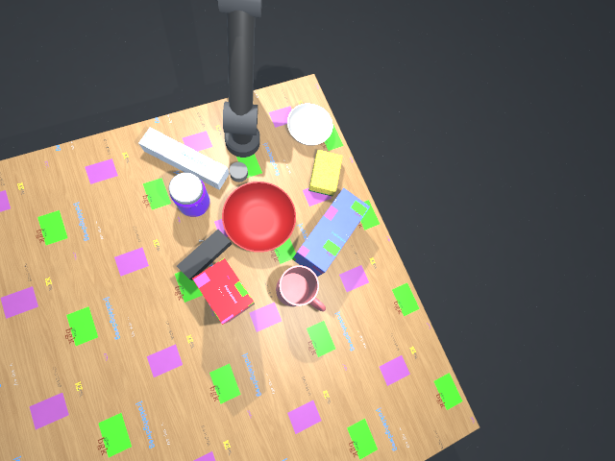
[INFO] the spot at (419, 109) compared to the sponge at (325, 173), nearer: The sponge at (325, 173).
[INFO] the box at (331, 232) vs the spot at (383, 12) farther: The spot at (383, 12).
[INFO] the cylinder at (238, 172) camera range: 0.777 m.
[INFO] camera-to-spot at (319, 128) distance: 0.853 m.
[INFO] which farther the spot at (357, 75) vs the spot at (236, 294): The spot at (357, 75).
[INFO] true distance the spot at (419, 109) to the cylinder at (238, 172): 1.307 m.
